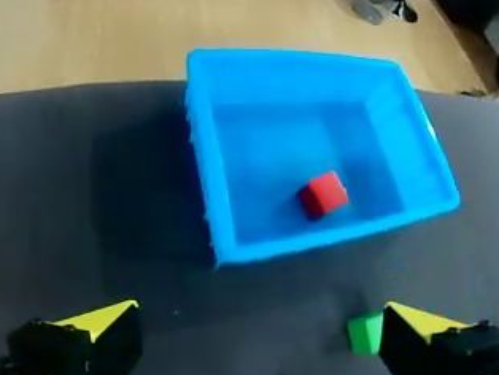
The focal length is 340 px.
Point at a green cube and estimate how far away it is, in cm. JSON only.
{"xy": [364, 332], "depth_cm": 25.0}
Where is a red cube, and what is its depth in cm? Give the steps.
Position in the image: (323, 194)
Endpoints: (303, 206), (342, 186)
Span in pixels = sqrt((342 - 303)**2 + (206 - 186)**2) = 44 px
Actual span ~ 3.9 cm
Distance = focal length * actual span / span in pixels = 340 * 3.9 / 44 = 30.1 cm
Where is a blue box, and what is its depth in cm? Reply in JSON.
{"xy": [213, 194], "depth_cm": 20.8}
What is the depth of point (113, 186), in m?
0.262
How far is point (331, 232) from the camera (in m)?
0.221
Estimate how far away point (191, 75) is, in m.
0.239
